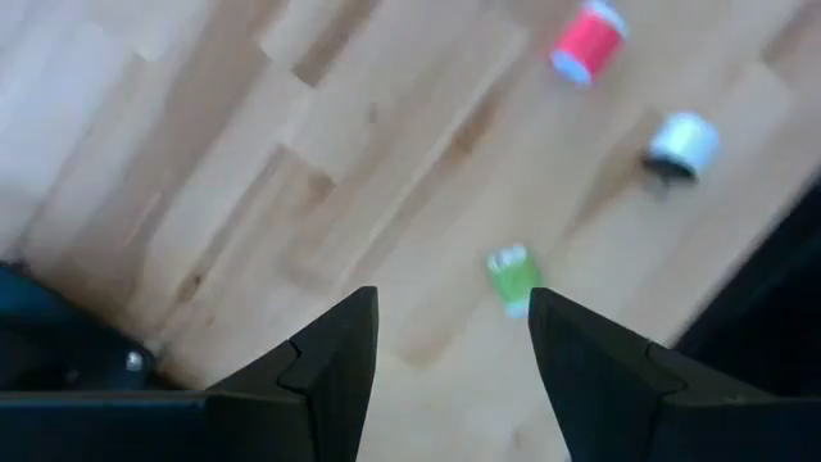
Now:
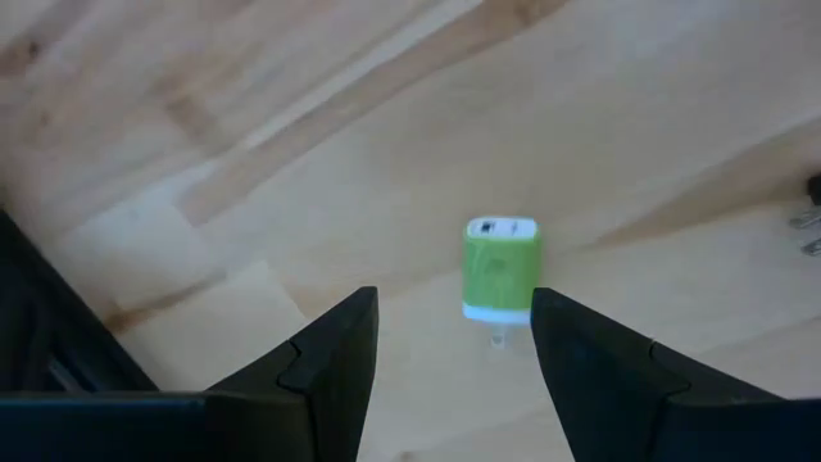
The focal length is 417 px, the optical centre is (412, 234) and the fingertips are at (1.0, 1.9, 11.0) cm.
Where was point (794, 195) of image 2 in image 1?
[639, 169]
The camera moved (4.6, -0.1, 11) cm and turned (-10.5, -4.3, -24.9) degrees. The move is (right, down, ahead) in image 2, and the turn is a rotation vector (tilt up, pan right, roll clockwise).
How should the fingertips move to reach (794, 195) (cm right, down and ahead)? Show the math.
Same point in image 1: (639, 169)
Lens distortion: small
Without the rotation = (639, 169) rotated by (10.5, 4.3, 24.9) degrees = (711, 204)
Disparity in x = 711 - 794 = -83 px
Pixels from centre = 711 - 412 = 299 px
Depth = (focal length × move right - pixels from centre × move ahead) / disparity = (417 × 4.6 - 299 × 11) / (-83) = (1918.2 - 3289) / (-83) = -1370.8 / (-83) = 16.5 cm
Right of the camera ≈ 15.3 cm
Down from the camera ≈ -1.5 cm
From the fingertips = (right, down, depth) - fingertips = (15.3, -1.5, 16.5) - (1.0, 1.9, 11.0) = (14.3, -3.4, 5.5) cm
Between the fingers? no
